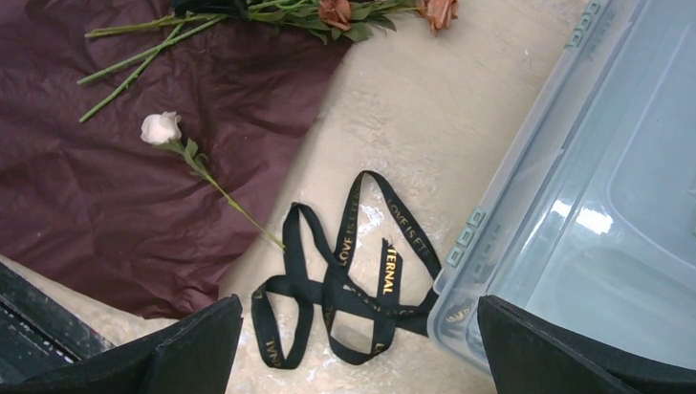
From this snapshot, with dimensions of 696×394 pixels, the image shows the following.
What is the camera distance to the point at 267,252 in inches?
19.33

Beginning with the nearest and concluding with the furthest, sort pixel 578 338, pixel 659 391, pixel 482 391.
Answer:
pixel 659 391 < pixel 578 338 < pixel 482 391

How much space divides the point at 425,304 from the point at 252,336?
0.651 feet

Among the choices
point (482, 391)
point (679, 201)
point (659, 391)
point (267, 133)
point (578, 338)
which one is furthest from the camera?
point (267, 133)

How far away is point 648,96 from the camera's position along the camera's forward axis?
27.0 cm

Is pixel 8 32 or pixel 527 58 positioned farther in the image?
pixel 8 32

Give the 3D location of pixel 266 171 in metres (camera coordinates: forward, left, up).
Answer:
(0.493, 0.096, 0.030)

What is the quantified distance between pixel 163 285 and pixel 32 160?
0.254 m

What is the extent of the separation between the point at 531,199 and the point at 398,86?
0.288m

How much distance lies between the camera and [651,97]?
269 millimetres

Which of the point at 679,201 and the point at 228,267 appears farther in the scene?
the point at 228,267

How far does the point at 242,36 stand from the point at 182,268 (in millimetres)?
306

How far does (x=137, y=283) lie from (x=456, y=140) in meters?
0.405

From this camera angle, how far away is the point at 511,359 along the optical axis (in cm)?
11.1

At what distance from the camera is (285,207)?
50.0cm

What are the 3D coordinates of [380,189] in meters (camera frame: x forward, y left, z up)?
(0.494, -0.038, 0.008)

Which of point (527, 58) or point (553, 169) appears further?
point (527, 58)

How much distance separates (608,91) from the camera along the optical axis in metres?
0.279

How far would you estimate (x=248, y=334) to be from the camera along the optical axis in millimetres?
473

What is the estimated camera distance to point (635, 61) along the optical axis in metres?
0.280

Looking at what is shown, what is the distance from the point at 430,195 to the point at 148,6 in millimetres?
455

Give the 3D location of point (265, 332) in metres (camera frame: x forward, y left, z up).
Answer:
(0.464, 0.092, -0.151)

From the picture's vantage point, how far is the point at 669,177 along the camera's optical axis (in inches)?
10.07
